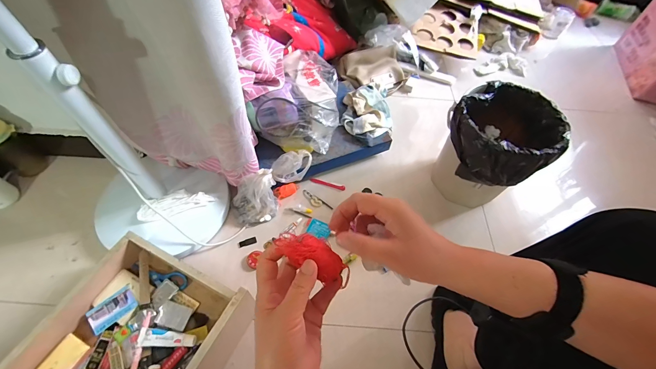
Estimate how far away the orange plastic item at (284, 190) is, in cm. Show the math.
Edge pixels: (274, 195), (297, 186)
Actual span ≈ 6.8 cm
Span in pixels = √((297 − 274)² + (195 − 186)²) = 25 px
Focal length ≈ 290 px
Depth = focal length × actual span ÷ span in pixels = 290 × 6.8 ÷ 25 = 78.9 cm
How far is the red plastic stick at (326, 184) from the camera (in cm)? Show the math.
Edge pixels: (309, 179), (345, 188)
Actual span ≈ 10.9 cm
Span in pixels = √((345 − 309)² + (188 − 179)²) = 37 px
Depth = focal length × actual span ÷ span in pixels = 290 × 10.9 ÷ 37 = 85.4 cm
